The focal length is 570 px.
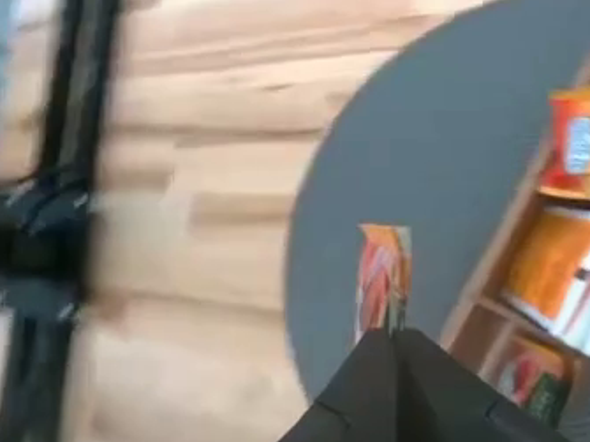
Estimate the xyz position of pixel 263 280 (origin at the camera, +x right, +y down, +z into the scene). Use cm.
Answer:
(-2.5, 4.9, 46.4)

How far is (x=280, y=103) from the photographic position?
484mm

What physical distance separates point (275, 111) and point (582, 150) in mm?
259

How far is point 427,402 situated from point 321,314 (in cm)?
35.8

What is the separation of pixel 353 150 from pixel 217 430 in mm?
251

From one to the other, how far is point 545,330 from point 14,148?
1.957 feet

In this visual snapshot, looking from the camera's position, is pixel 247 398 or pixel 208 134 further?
pixel 208 134

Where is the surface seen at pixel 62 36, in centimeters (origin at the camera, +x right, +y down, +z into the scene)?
(-24.2, -19.3, 62.8)

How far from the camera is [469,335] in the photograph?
33.3 centimetres

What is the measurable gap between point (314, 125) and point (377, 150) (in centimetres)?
6.3

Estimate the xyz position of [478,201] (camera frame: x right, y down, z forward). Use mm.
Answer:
(124, -13, 380)

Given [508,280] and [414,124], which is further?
[414,124]

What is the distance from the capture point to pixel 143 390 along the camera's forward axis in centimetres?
51.3

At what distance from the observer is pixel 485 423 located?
0.216 feet

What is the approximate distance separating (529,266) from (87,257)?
1.402 feet

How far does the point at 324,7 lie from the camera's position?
18.79 inches

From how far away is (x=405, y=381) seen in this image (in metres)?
0.083

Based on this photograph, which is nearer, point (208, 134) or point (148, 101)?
point (208, 134)

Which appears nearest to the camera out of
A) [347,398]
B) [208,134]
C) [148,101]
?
[347,398]

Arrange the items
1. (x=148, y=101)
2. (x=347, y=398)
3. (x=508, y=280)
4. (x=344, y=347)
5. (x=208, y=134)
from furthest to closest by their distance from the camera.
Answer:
(x=148, y=101), (x=208, y=134), (x=344, y=347), (x=508, y=280), (x=347, y=398)

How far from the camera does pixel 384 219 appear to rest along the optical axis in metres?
0.415

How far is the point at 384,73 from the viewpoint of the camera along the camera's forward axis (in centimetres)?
43.5

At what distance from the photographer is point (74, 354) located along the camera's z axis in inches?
22.32
